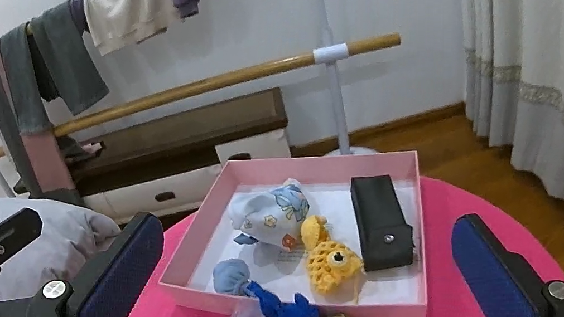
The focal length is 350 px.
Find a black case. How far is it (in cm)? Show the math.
Position in the image: (382, 222)
Endpoints: (357, 226), (404, 217)
Size in the image = sqrt((404 - 357)^2 + (226 - 217)^2) = 48 px
Actual size: about 5.8 cm
Depth = focal length * actual size / size in the image = 350 * 5.8 / 48 = 42.3 cm
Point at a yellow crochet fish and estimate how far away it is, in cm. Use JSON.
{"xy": [332, 258], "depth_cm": 34.6}
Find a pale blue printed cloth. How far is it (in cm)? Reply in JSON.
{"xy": [273, 214], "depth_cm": 39.8}
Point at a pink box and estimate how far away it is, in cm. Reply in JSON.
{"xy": [393, 313], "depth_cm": 28.2}
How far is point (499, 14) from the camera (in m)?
1.234
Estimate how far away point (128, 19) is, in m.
1.124
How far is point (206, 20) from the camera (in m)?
1.501
